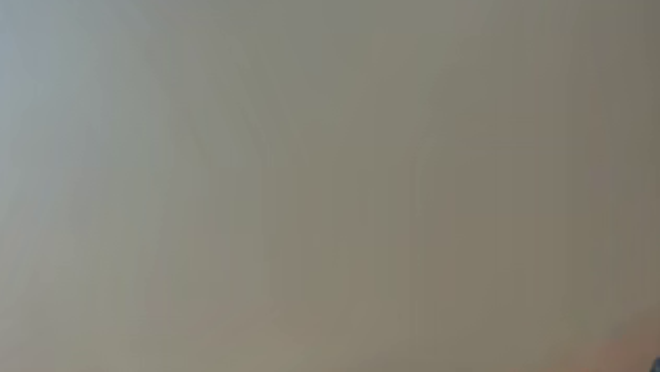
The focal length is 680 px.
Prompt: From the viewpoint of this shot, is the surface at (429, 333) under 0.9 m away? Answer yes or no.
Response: yes

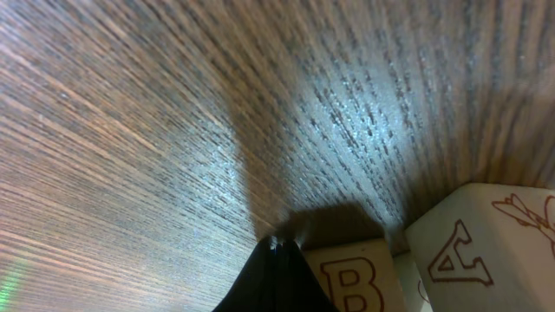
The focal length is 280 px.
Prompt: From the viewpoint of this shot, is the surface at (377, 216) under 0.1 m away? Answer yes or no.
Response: yes

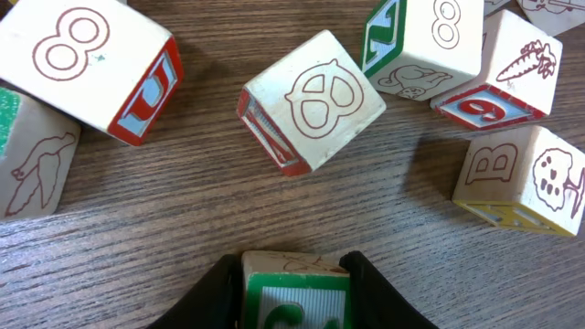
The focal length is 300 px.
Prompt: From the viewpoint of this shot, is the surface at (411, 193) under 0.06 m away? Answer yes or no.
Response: no

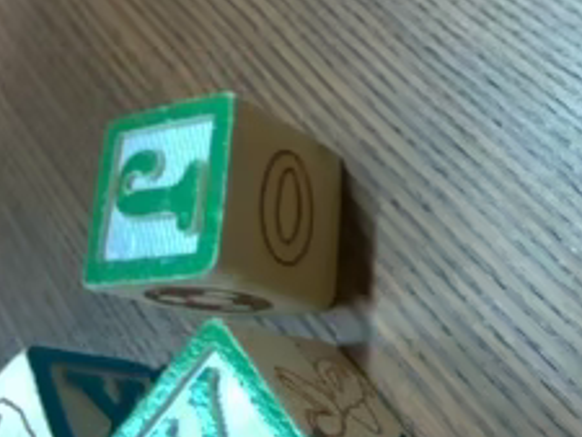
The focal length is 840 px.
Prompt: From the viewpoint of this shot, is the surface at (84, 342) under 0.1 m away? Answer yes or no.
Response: no

